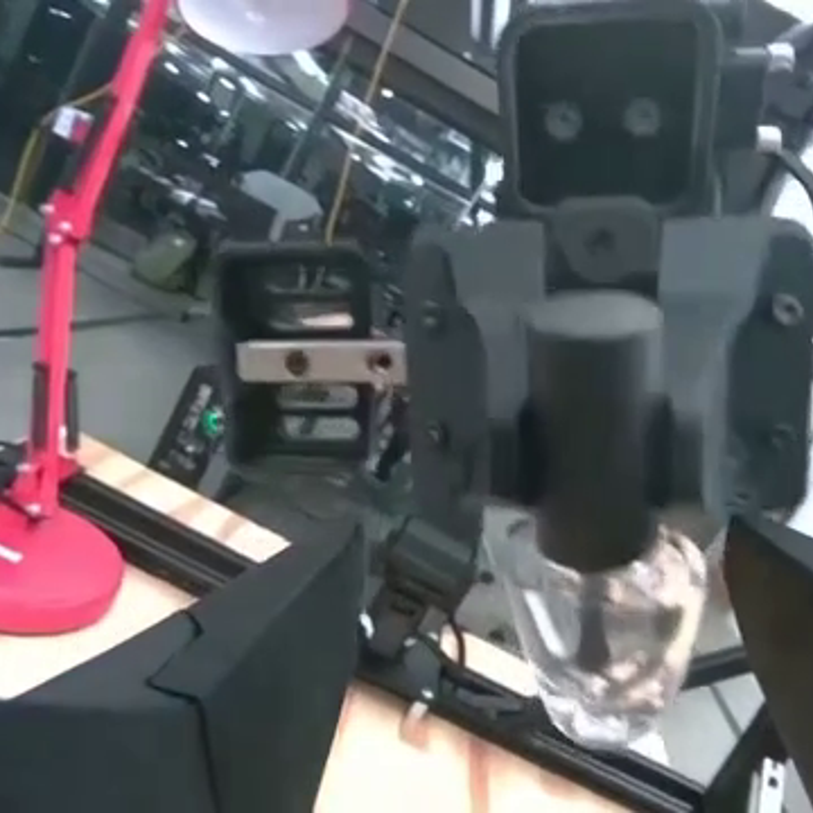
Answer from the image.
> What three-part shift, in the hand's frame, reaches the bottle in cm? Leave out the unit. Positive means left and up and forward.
[-0.6, -0.4, -1.4]
